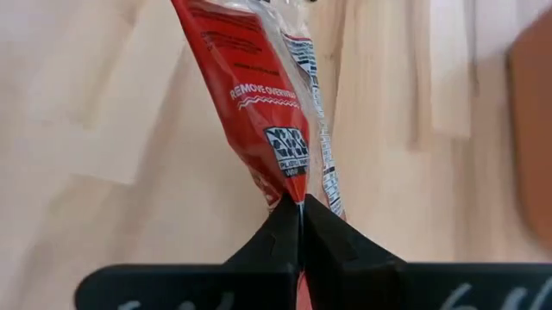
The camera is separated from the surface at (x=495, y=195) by 0.246 metres.
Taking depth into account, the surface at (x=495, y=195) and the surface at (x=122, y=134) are 0.312 metres apart.
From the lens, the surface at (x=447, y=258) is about 0.218 metres away.
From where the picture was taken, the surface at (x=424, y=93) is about 0.267 metres away.
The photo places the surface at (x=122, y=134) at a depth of 0.199 metres.
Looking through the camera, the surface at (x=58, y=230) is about 0.171 metres away.
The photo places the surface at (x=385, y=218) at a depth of 0.219 metres.
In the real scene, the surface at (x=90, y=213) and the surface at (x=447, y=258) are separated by 0.260 metres, point to point.
